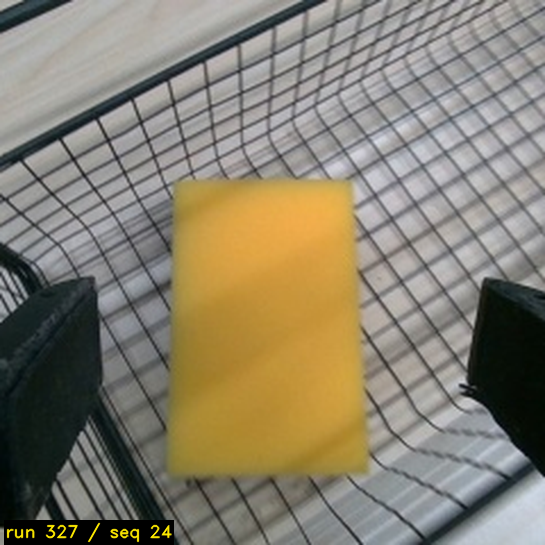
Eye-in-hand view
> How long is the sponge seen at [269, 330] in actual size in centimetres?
10.4cm
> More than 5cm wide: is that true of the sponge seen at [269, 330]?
yes
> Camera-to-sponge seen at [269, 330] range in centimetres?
17.3cm
